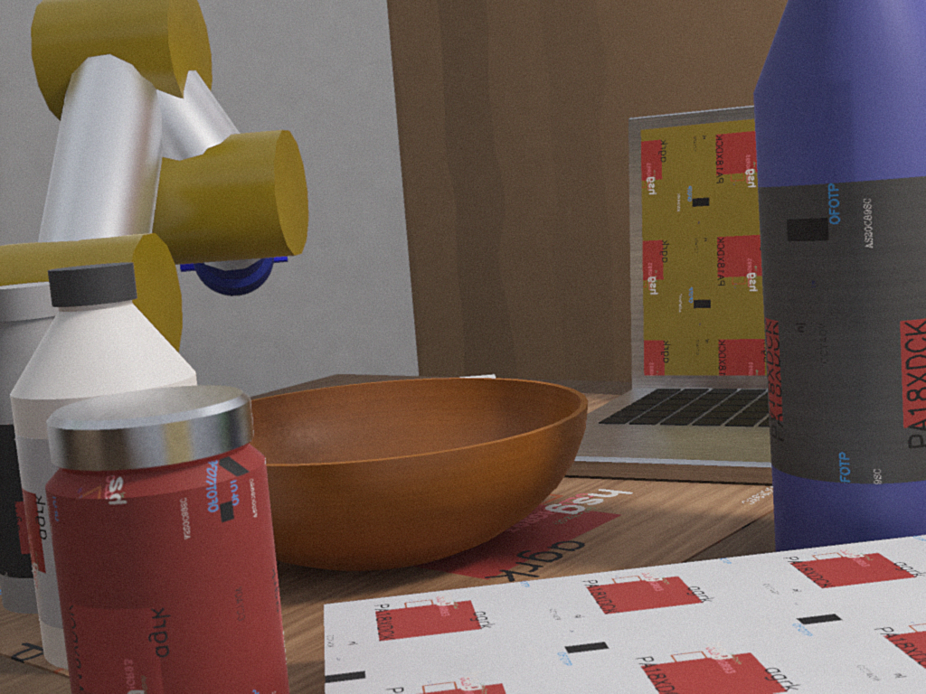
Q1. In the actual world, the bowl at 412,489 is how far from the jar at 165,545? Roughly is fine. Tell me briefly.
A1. approx 6 in

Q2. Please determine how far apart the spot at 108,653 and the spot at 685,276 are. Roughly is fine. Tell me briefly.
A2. Just about 22 in.

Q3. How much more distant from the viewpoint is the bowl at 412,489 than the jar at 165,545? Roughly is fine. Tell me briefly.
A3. Depth difference is 6 in.

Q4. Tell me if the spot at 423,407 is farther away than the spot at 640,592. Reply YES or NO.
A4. YES

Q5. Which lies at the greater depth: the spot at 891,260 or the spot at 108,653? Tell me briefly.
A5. the spot at 891,260

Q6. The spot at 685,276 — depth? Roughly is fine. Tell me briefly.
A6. 32 in from the camera.

